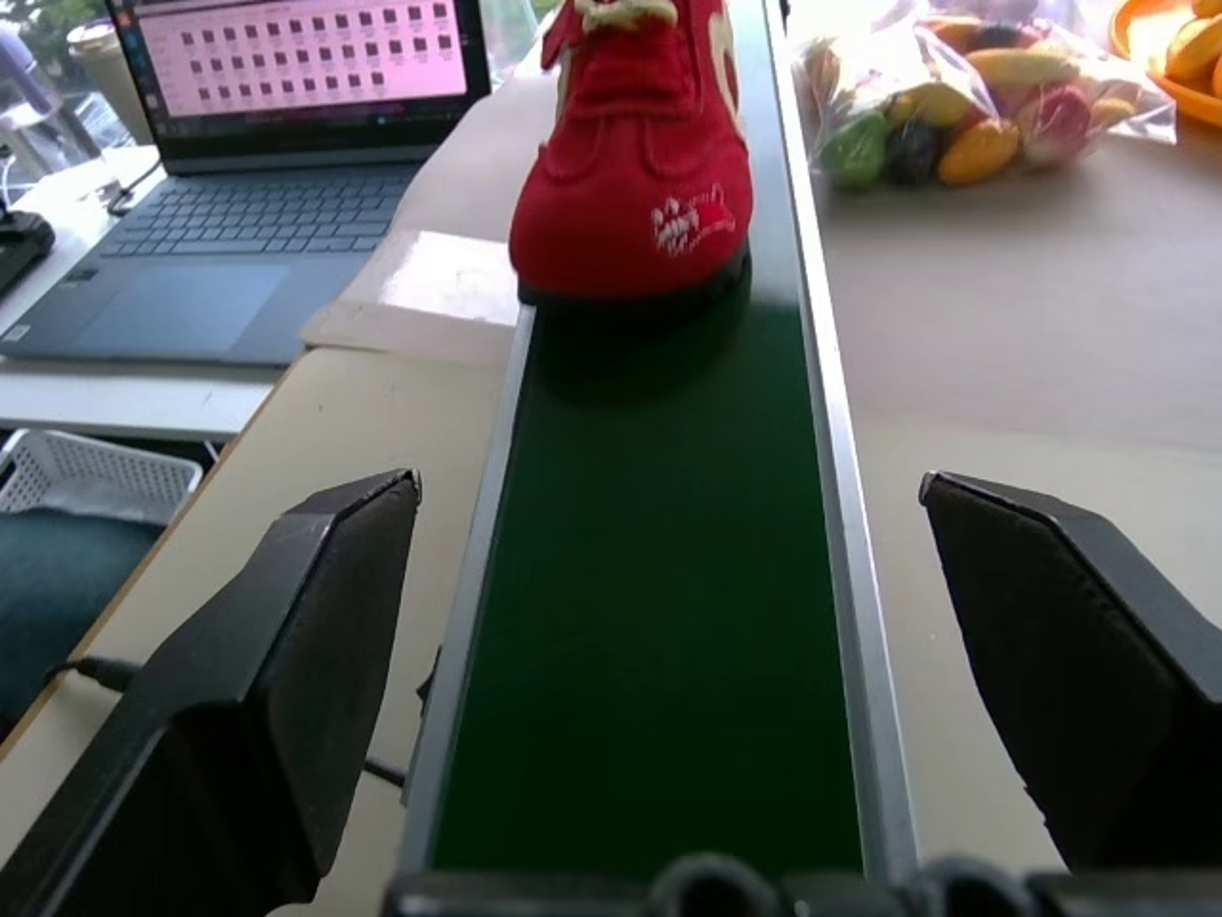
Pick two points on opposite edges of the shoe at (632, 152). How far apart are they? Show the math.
True span ≈ 5.5 cm
Edges: (537, 152), (747, 152)
Apparent span = 747 − 537 = 210 px
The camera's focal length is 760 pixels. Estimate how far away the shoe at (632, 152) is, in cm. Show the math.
Distance from the camera = focal length × true span ÷ apparent span = 760 × 5.5 ÷ 210 = 19.9 cm
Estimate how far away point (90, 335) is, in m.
0.50
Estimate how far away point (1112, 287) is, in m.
0.30
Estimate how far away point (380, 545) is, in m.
0.09
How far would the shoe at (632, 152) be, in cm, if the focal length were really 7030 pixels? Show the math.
Distance from the camera = focal length × true span ÷ apparent span = 7030 × 5.5 ÷ 210 = 184.1 cm
